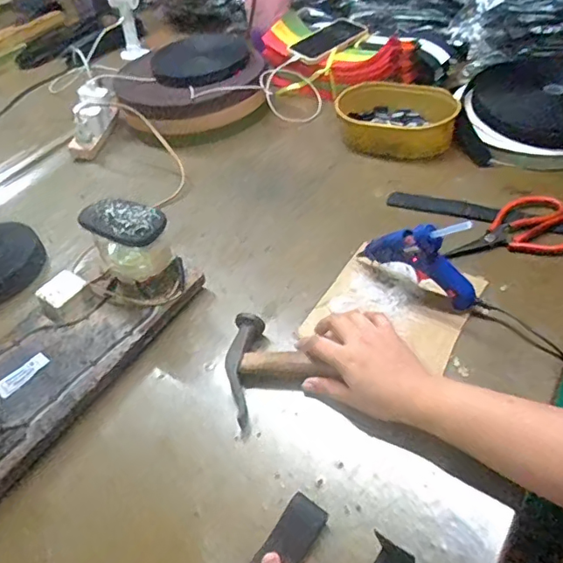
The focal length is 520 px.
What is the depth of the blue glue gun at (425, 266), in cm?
56.2
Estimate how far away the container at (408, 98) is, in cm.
82.5
